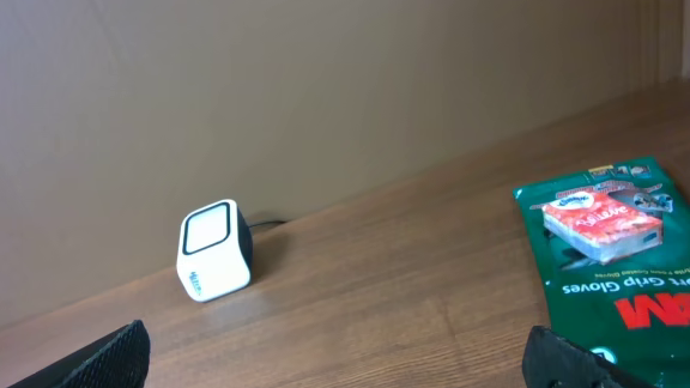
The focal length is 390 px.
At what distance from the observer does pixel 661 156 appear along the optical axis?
0.45 meters

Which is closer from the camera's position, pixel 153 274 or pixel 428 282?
pixel 428 282

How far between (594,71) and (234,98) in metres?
0.56

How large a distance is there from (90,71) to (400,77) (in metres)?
0.44

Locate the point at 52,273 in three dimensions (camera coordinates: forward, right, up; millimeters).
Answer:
(648, -504, -137)

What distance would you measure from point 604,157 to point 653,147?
0.05 meters

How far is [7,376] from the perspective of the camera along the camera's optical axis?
52.4 cm

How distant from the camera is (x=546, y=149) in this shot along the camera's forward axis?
0.56m

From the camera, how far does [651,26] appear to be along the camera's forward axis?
593mm

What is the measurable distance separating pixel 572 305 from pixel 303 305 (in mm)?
263

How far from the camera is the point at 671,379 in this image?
0.741 ft

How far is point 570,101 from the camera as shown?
2.054 ft

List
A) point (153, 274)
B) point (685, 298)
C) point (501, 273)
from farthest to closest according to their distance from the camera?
point (153, 274)
point (501, 273)
point (685, 298)

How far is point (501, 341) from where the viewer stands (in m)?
0.30

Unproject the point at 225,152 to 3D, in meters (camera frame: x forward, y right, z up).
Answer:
(0.602, -0.186, 0.064)

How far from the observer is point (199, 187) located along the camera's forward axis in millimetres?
618

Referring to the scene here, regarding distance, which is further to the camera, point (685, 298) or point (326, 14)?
point (326, 14)

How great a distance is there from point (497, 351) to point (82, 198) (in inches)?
24.69

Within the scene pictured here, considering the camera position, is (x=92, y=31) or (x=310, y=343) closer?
(x=310, y=343)

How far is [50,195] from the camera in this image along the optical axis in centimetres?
59.7

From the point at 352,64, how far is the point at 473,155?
24.1 centimetres

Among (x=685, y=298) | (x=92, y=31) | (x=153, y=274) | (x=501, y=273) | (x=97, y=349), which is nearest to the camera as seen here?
(x=97, y=349)

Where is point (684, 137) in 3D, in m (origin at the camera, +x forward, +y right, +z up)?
(0.467, 0.403, 0.068)
